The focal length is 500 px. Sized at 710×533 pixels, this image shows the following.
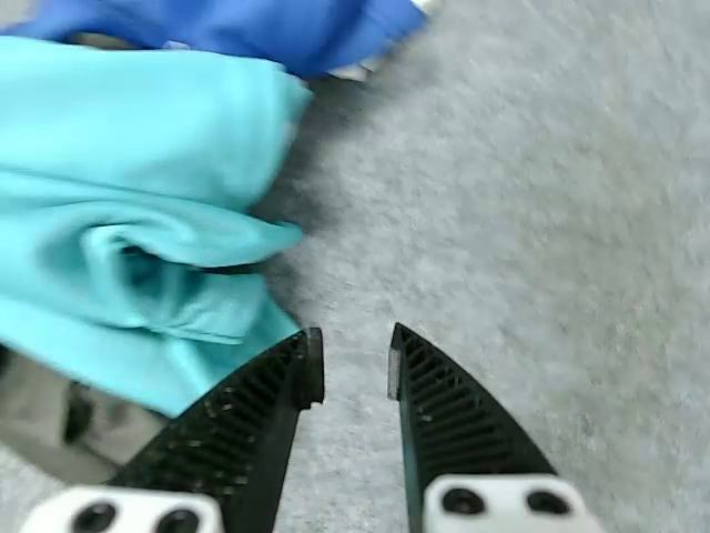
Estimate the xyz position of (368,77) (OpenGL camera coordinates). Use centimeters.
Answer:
(1.6, 10.8, -29.8)

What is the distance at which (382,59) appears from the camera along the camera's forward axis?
0.298 m

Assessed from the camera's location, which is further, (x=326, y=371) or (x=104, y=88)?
(x=326, y=371)

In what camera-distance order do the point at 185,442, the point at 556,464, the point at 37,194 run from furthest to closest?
the point at 556,464
the point at 37,194
the point at 185,442

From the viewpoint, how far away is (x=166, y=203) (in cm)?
21.8

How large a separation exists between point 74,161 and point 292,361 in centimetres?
14.7

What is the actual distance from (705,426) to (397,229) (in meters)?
0.208

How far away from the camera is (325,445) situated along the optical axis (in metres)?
0.289

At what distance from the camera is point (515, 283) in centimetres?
29.1

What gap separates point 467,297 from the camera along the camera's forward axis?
29.1cm

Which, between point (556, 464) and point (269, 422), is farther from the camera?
point (556, 464)

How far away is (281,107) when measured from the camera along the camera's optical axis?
8.52 inches

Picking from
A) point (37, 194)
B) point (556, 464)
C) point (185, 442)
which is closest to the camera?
point (185, 442)

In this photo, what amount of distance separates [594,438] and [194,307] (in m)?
0.231

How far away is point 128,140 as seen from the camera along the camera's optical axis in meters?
0.209

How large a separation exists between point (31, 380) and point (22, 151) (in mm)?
116

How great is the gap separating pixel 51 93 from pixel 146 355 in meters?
0.115

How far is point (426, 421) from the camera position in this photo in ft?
0.313

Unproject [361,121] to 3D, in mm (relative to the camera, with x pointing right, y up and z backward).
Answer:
(11, 81, -297)

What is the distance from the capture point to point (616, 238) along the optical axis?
291mm

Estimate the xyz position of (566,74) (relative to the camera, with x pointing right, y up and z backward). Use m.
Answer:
(0.131, 0.108, -0.296)

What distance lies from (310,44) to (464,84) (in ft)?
0.317

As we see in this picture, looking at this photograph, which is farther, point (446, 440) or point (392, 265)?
point (392, 265)
